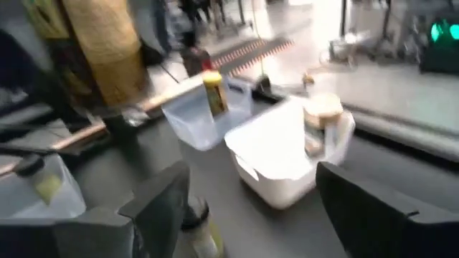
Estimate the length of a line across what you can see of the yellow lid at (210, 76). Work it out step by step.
Real span ≈ 4.6 cm
Opposite edges: (203, 76), (221, 76)
Span in the image = 221 - 203 = 18 px
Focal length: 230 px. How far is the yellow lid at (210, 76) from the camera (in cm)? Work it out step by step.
Depth = focal length · real span / span in the image = 230 · 4.6 / 18 = 58.8 cm
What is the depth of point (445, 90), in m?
2.081
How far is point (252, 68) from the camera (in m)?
3.386
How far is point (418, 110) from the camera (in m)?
1.934
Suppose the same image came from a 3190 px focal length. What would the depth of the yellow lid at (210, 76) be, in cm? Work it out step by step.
Depth = focal length · real span / span in the image = 3190 · 4.6 / 18 = 815.2 cm
